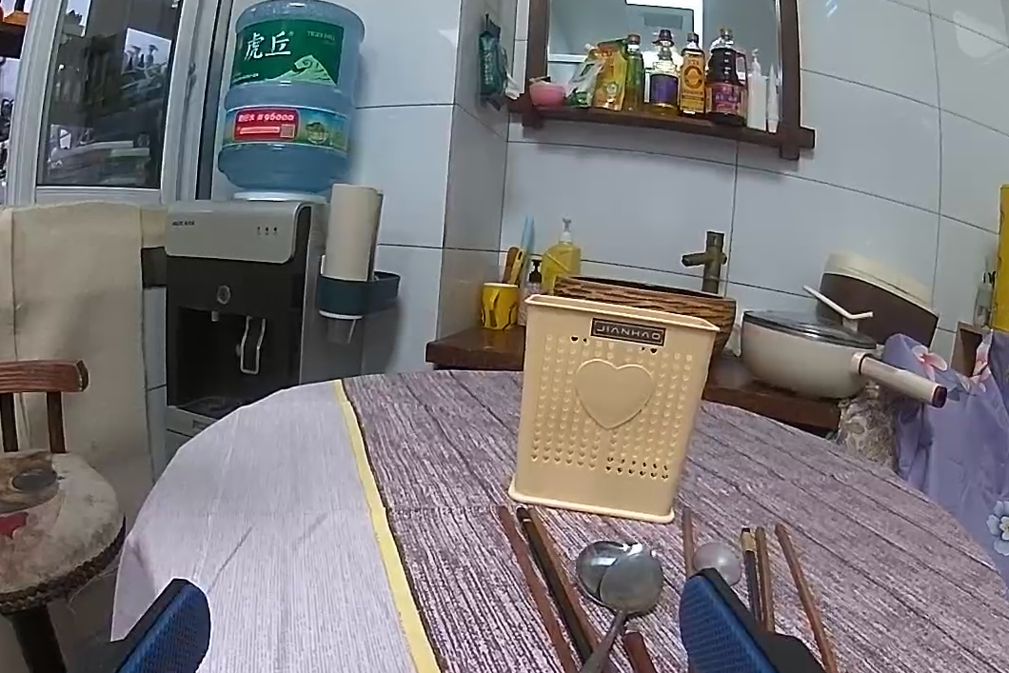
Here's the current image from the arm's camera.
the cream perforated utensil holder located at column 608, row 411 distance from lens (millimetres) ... 410
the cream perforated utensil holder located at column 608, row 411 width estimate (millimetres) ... 128
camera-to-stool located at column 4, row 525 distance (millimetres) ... 485
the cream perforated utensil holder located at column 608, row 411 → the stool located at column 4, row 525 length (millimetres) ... 604
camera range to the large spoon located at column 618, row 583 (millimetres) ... 310
